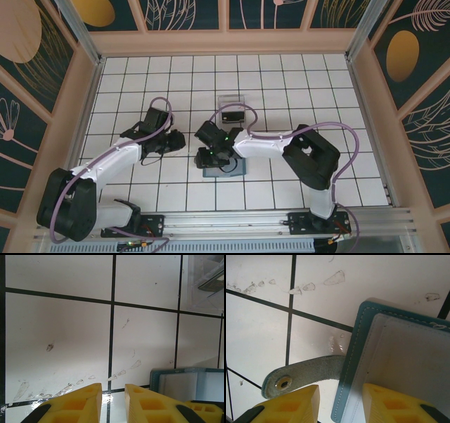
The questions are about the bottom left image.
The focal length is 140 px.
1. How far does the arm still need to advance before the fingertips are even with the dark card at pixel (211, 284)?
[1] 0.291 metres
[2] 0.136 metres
2
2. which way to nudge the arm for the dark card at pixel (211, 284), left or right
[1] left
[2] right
2
